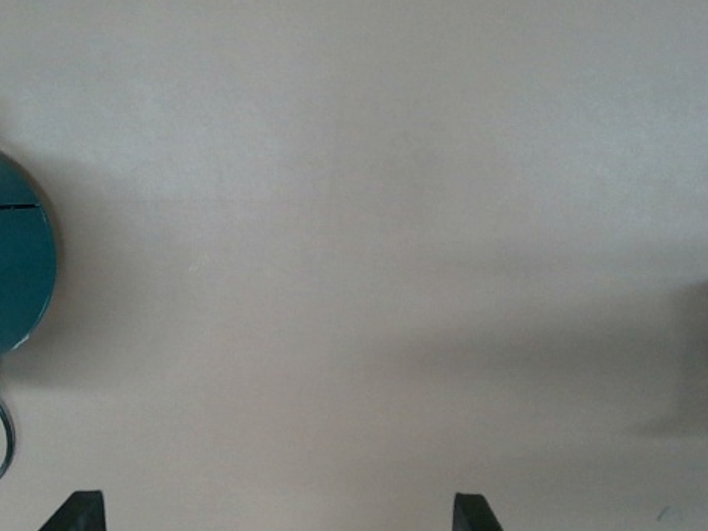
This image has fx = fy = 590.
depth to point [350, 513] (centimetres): 63.3
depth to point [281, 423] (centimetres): 62.0
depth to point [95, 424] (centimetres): 61.5
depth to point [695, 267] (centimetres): 61.4
